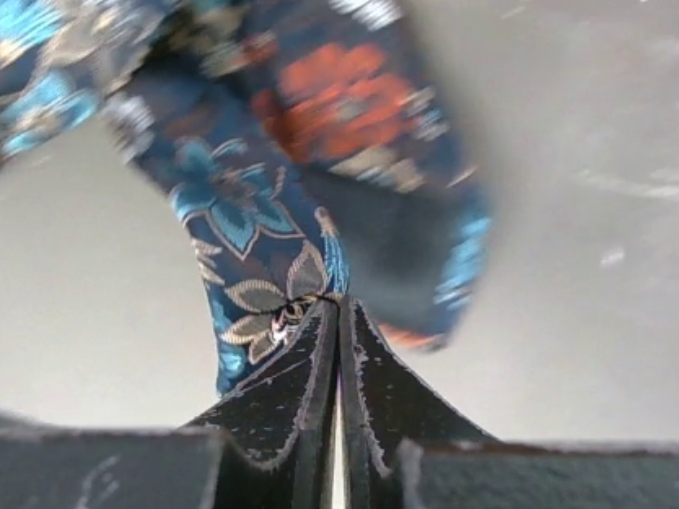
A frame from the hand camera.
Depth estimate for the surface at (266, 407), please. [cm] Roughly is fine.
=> 9cm
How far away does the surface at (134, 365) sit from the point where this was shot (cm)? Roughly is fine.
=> 23cm
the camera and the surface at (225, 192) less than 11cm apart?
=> No
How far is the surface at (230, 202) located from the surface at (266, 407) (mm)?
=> 86mm
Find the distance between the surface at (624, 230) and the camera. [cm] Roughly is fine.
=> 18cm
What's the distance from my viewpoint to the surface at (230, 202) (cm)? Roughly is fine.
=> 16cm
